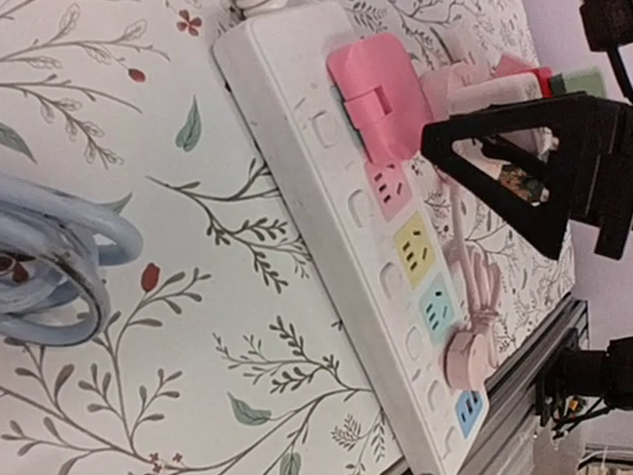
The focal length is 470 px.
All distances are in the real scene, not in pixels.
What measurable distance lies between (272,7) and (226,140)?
0.236 ft

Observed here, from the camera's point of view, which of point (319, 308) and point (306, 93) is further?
point (319, 308)

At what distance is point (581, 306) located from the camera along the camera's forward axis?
0.693 metres

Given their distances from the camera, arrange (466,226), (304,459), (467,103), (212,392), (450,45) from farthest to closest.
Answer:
(450,45), (466,226), (467,103), (304,459), (212,392)

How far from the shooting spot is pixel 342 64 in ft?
0.706

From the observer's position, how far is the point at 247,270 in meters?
0.213

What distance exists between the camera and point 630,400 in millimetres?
448

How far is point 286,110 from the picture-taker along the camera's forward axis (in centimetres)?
20.1

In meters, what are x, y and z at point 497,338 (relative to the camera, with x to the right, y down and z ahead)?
(0.171, 0.093, 0.414)

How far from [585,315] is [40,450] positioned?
2.623 feet

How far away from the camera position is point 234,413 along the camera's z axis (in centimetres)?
19.8

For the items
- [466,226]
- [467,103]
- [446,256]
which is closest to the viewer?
[467,103]

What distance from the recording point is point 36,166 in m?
0.147

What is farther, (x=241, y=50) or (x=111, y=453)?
(x=241, y=50)

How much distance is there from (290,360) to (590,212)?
0.155 meters

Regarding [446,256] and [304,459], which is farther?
[446,256]

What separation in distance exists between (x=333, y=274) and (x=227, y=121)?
9.0cm

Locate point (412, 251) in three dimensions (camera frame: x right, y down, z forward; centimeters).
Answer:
(5.3, 0.7, 25.8)

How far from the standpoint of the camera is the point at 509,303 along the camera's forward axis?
441mm

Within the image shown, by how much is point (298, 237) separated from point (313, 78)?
7.9 cm

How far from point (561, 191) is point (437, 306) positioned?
12.3 cm

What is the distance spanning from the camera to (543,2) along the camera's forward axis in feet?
2.223

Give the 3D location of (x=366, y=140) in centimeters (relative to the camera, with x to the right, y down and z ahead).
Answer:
(2.5, -4.7, 22.7)
